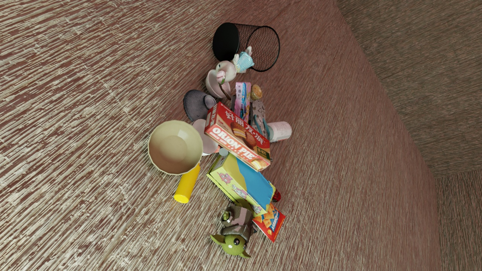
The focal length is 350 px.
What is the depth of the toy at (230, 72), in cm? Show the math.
Endpoints: (251, 46), (221, 90)
True size ≈ 18.7 cm
Apparent size = √((251 - 221)² + (90 - 46)²) = 53 px
Distance = focal length · true size / apparent size = 350 · 18.7 / 53 = 123.5 cm
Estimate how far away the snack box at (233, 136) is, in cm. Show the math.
Endpoints: (207, 114), (270, 162)
True size ≈ 25.1 cm
Apparent size = √((270 - 207)² + (162 - 114)²) = 79 px
Distance = focal length · true size / apparent size = 350 · 25.1 / 79 = 111.2 cm
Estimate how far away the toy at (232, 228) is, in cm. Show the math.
Endpoints: (231, 203), (231, 255)
True size ≈ 15.6 cm
Apparent size = 255 - 203 = 52 px
Distance = focal length · true size / apparent size = 350 · 15.6 / 52 = 105.0 cm
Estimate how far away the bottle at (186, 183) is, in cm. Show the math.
Endpoints: (198, 162), (183, 203)
True size ≈ 12.5 cm
Apparent size = √((198 - 183)² + (203 - 162)²) = 44 px
Distance = focal length · true size / apparent size = 350 · 12.5 / 44 = 99.4 cm
